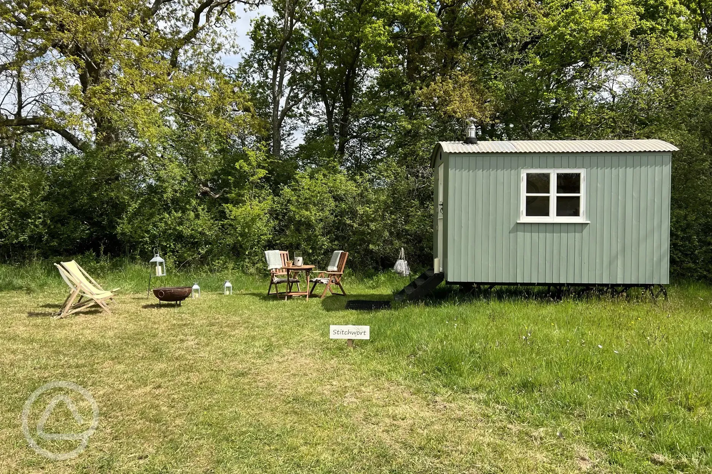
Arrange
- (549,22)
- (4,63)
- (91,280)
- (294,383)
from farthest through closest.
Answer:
1. (549,22)
2. (4,63)
3. (91,280)
4. (294,383)

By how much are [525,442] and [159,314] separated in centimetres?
591

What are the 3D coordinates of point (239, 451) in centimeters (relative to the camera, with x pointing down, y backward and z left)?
(139, -264, 75)

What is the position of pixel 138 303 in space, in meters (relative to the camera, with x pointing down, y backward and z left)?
(1.24, -7.59, 4.06)

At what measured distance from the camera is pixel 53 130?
11.1 meters

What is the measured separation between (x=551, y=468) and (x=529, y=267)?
4.64 m

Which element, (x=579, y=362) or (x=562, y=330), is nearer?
(x=579, y=362)

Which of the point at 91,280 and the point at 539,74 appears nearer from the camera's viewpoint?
the point at 91,280

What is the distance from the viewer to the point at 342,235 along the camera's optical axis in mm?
11289

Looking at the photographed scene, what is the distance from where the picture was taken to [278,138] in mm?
14016

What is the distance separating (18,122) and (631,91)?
645 inches

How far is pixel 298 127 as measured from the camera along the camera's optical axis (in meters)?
16.2

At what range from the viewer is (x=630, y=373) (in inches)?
140

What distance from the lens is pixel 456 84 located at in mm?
12656

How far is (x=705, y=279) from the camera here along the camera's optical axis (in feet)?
30.4

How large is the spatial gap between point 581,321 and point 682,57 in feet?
32.8

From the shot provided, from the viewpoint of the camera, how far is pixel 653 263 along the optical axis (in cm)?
655

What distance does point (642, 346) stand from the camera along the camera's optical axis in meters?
4.23

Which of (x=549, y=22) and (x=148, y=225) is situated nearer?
(x=148, y=225)

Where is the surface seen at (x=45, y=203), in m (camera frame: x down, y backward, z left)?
(-0.87, -10.43, 7.94)

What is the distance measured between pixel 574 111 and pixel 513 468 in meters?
11.8

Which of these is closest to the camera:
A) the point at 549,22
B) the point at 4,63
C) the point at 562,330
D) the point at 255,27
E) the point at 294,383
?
the point at 294,383

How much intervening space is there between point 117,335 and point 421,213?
24.7 ft
